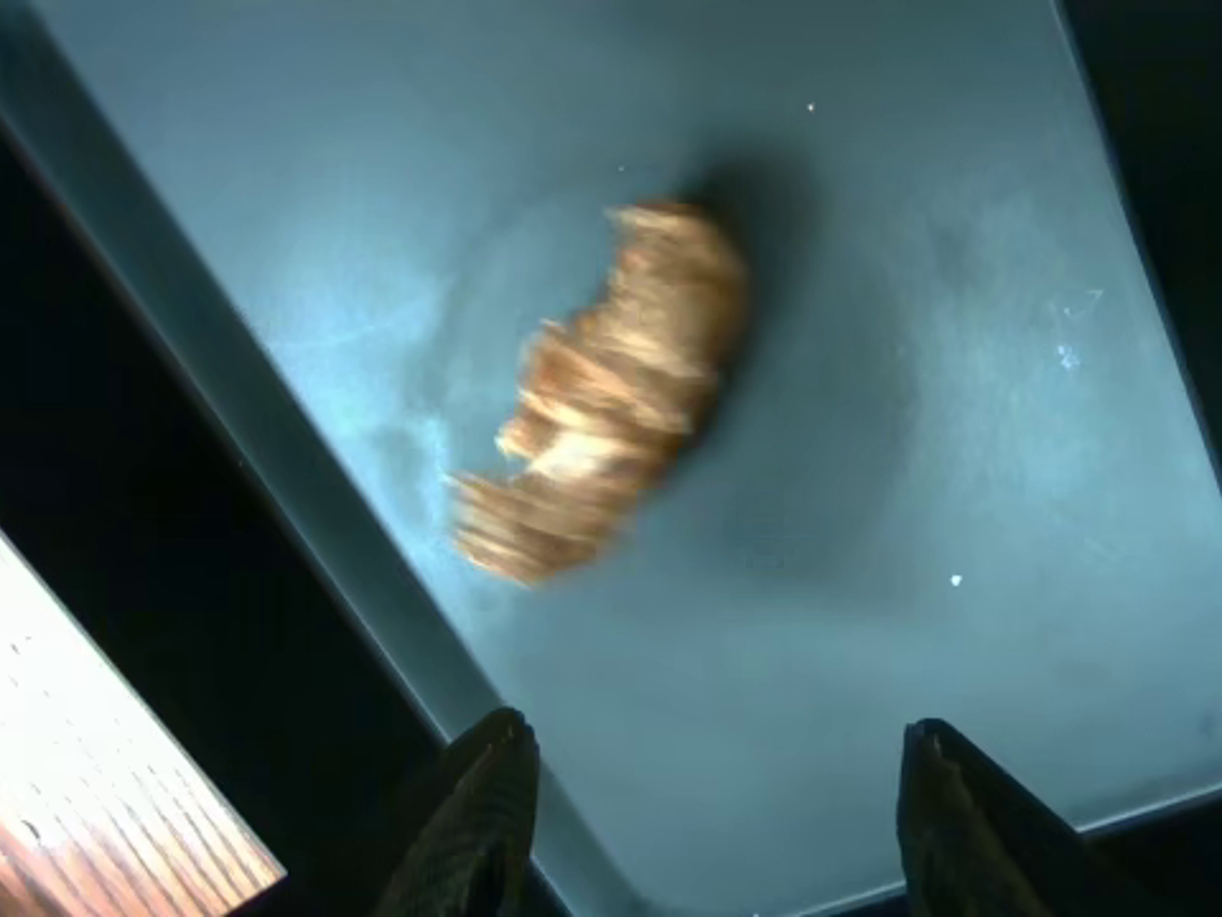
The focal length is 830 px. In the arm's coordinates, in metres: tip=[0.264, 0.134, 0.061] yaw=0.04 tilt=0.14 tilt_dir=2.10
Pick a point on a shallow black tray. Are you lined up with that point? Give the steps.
Shallow black tray: pixel (47, 403)
Going straight down, the gripper lands at: (740, 518)
Offset right in the image ≈ -0.119 m
Offset up in the image ≈ 0.026 m
Image right, in the arm's axes = (cos(yaw), sin(yaw)) = (cos(0.04), sin(0.04)) = (0.999, 0.040)
Image up, in the arm's axes = (-sin(yaw), cos(yaw)) = (-0.040, 0.999)
Move = offset right · image right + offset up · image up = -0.119 · (0.999, 0.040) + 0.026 · (-0.040, 0.999) = (-0.120, 0.021) m
Target = tip + move = (0.264, 0.134) + (-0.120, 0.021) = (0.144, 0.155) m
Distance to move = √((-0.120)² + 0.021²) = 0.122 m
Lined up (within 0.02 m)? 0.122 ≥ 0.02, so no
